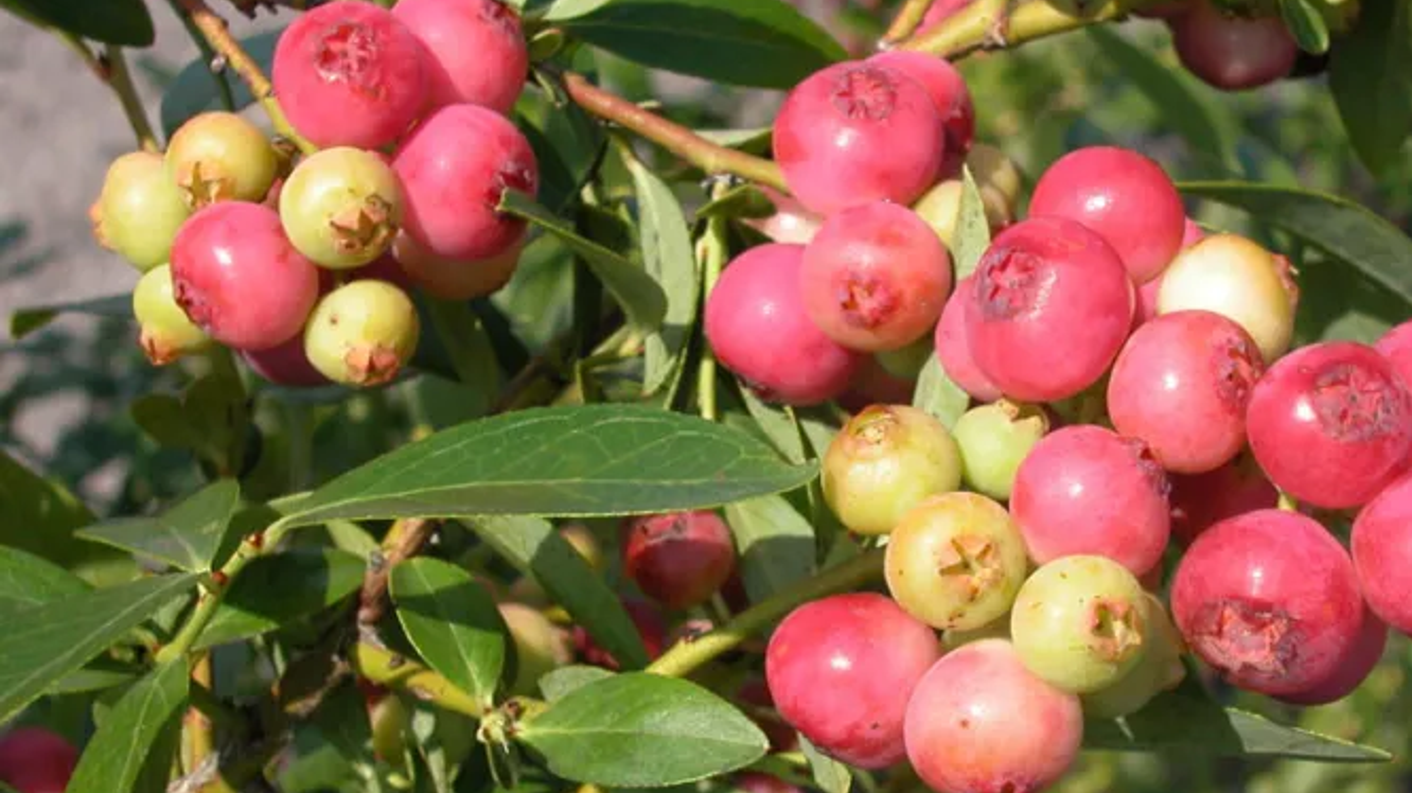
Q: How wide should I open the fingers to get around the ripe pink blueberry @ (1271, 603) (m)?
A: ~0.013m.
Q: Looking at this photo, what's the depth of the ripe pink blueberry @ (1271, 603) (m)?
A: ~0.179m.
